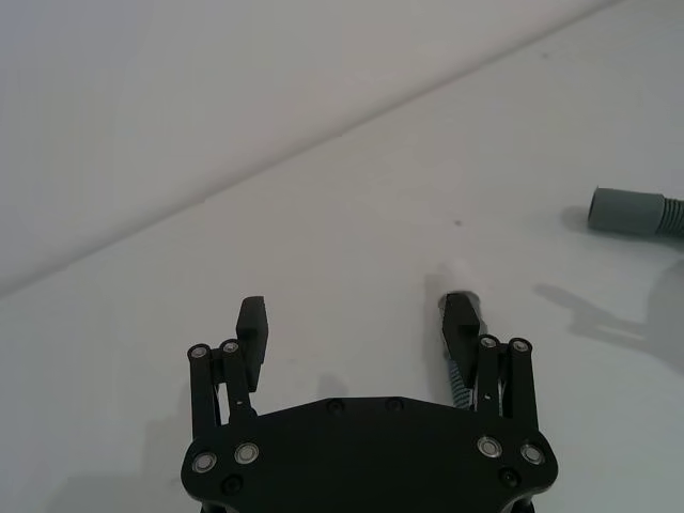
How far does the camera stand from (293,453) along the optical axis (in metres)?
0.093

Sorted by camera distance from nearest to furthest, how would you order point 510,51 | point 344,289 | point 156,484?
point 156,484 → point 344,289 → point 510,51

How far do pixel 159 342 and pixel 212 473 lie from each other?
0.169 m

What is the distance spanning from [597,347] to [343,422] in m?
0.191

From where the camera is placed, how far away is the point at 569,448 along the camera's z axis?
19.5 cm

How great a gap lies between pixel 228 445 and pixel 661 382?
0.226 meters

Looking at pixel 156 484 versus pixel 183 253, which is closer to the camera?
pixel 156 484

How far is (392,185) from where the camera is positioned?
1.064ft

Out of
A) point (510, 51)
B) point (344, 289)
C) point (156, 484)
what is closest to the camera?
point (156, 484)

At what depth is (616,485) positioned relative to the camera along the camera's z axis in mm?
184

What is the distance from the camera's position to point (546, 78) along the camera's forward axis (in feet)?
1.411

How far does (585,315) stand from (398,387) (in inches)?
4.71

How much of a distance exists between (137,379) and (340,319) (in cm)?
11.5

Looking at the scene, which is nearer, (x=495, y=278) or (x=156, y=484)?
(x=156, y=484)

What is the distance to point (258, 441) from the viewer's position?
9.7cm

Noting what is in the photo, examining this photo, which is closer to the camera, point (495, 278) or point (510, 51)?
point (495, 278)

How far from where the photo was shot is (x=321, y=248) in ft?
0.930

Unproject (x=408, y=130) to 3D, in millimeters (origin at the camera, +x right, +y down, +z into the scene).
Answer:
(60, -113, 374)

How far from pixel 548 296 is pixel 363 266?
11.3cm

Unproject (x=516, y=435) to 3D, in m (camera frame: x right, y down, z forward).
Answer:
(0.040, 0.041, 0.096)

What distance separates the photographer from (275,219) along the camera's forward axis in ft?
1.000

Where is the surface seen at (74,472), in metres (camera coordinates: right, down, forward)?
(-0.125, 0.101, 0.195)

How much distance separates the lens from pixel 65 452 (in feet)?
0.660
